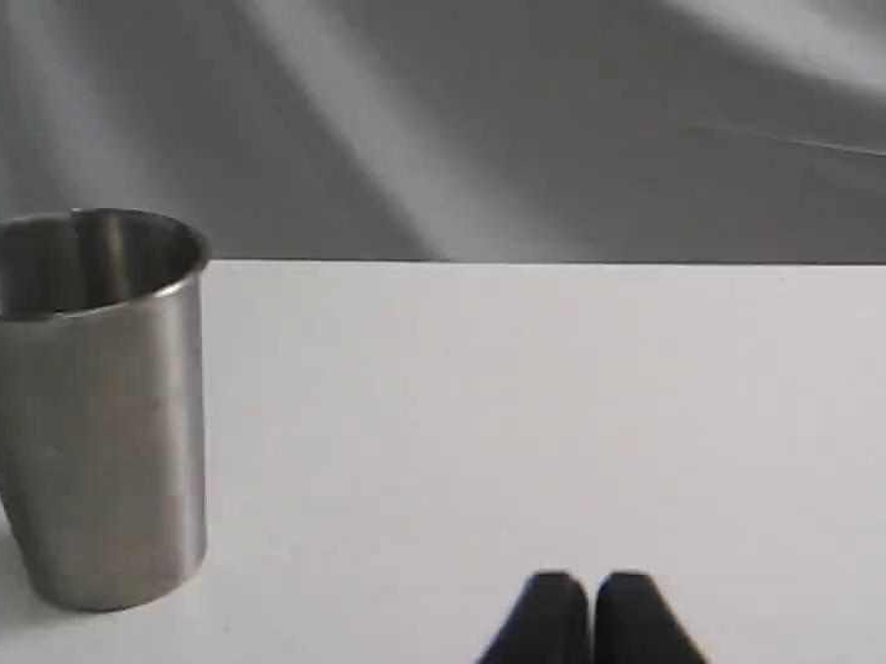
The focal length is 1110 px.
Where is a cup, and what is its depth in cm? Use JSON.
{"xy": [78, 410], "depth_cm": 33.9}
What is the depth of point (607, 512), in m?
0.458
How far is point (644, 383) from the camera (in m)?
0.558
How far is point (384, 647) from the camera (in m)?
0.378
